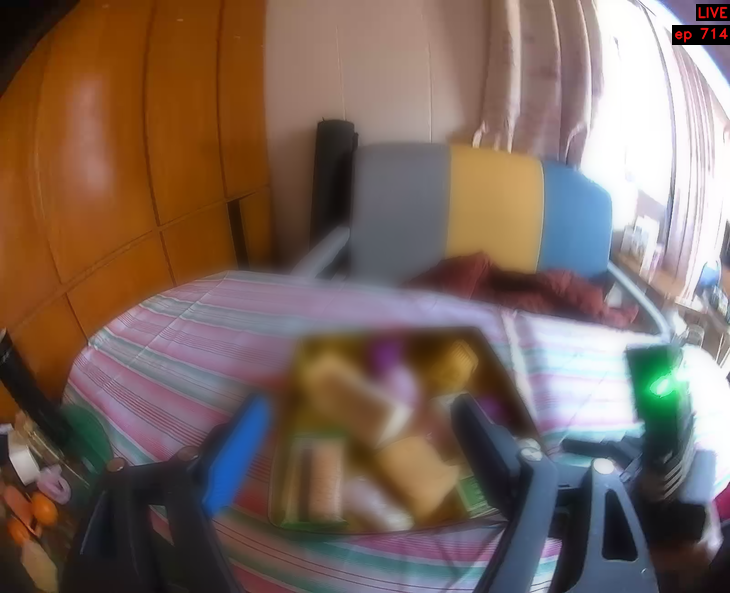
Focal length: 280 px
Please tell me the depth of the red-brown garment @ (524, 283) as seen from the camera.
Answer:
Around 64.3cm.
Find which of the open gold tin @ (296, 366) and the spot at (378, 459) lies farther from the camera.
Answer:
The open gold tin @ (296, 366).
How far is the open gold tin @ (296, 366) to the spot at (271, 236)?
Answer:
Around 120.7cm.
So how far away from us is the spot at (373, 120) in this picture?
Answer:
Around 107.0cm.
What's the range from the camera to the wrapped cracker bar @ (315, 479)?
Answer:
Around 24.8cm.
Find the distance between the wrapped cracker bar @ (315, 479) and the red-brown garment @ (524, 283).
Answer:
Around 67.4cm.
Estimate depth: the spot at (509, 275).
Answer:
Around 66.5cm.
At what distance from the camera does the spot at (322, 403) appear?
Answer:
Around 33.1cm.
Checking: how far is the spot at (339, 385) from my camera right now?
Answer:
Around 32.4cm.
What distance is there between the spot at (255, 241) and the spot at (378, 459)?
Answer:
Around 119.4cm.
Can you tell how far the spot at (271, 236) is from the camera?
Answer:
Around 140.3cm.
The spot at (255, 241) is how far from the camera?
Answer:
Around 122.4cm.
